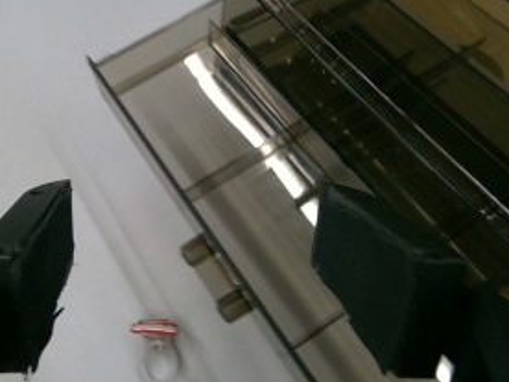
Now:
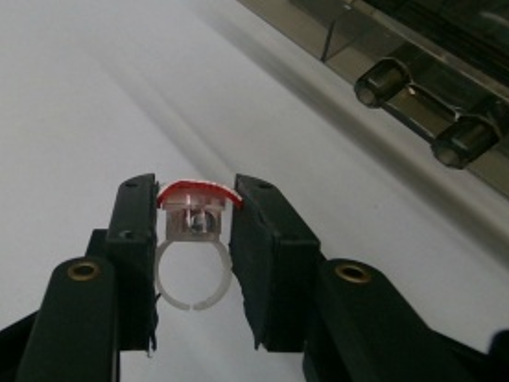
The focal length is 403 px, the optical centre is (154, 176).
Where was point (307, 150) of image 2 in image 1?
hidden
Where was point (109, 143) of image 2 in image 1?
hidden
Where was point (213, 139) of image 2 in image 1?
[125, 224]
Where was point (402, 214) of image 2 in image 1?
hidden
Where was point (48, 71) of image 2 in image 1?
[4, 141]
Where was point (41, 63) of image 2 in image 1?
out of view
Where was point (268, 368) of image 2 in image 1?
out of view
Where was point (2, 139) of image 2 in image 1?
out of view
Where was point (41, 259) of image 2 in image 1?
out of view
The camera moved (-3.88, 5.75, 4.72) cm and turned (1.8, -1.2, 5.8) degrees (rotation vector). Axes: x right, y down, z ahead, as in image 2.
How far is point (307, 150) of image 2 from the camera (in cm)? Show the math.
Same point in image 1: hidden, so can't triangulate
Depth by eye ≈ 19.1 cm
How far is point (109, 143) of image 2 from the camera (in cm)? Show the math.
Same point in image 1: hidden, so can't triangulate
Depth by eye ≈ 20.9 cm
